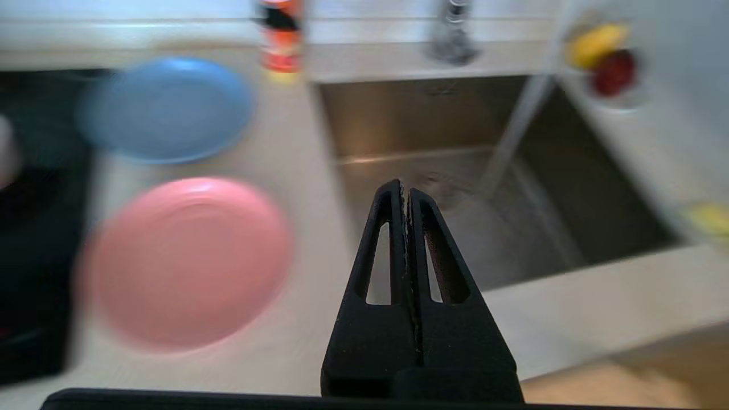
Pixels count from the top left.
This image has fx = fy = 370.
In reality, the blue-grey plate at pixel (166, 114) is 234 millimeters wide.
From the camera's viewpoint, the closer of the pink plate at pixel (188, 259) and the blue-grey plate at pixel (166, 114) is the pink plate.
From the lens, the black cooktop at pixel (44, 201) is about 430 millimeters away.
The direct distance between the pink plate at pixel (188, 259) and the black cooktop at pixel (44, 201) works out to 190 millimeters.
